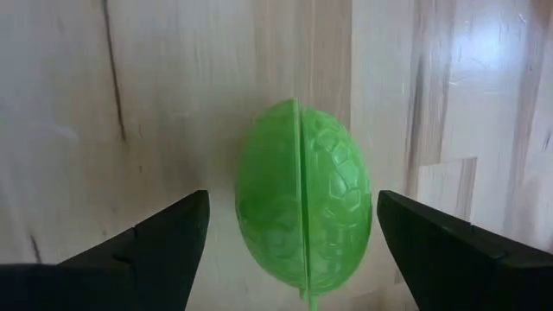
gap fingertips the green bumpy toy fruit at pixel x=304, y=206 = 1.0 in
